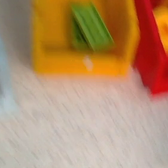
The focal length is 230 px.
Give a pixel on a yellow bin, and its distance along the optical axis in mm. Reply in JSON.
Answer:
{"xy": [47, 28], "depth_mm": 339}

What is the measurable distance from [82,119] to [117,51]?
4.04 inches

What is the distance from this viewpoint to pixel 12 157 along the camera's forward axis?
0.932 feet

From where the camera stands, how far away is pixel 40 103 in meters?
0.310

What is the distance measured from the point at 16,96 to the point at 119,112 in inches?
5.39

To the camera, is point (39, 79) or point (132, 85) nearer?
point (39, 79)

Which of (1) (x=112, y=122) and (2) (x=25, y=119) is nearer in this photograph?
(2) (x=25, y=119)

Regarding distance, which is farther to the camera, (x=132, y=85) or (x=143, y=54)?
(x=132, y=85)

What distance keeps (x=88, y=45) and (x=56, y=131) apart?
0.120m

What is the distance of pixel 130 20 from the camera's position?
0.285 metres

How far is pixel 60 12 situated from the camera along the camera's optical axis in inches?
13.84

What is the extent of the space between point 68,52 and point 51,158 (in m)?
0.143

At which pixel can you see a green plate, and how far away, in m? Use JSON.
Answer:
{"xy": [90, 25], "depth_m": 0.320}

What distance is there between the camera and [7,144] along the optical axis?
28.7cm

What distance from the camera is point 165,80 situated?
0.308 meters

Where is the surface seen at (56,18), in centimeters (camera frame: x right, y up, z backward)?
(-3.7, 9.2, -34.7)

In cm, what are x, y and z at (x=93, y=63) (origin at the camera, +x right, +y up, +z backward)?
(1.3, 2.6, -29.7)

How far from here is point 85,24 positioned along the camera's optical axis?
0.320 metres

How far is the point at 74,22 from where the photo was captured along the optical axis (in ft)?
1.070
